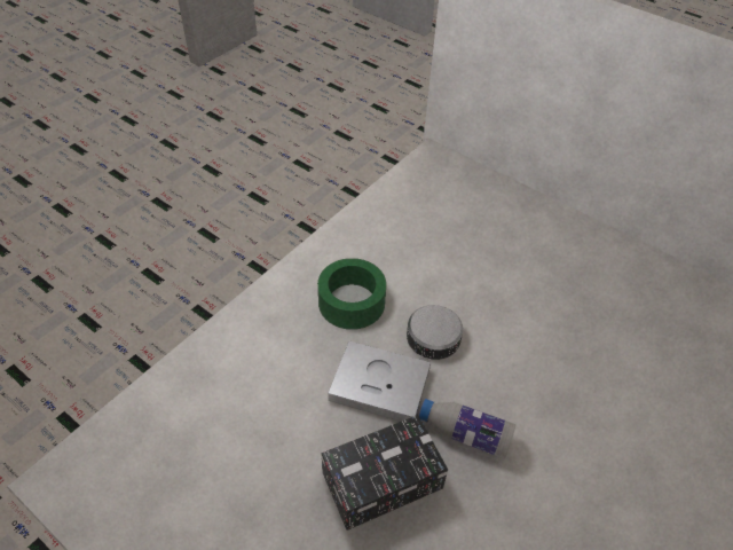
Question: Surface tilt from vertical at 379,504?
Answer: 1°.

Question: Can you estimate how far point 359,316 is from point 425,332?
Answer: 11 centimetres.

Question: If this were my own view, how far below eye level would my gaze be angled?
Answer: 49°.

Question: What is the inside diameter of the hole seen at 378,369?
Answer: 4 centimetres.

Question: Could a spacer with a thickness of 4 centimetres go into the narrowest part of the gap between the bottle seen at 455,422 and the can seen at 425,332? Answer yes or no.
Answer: Yes.

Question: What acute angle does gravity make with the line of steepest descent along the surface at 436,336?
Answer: 90°.

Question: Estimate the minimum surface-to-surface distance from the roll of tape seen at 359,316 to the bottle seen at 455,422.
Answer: 17 centimetres.

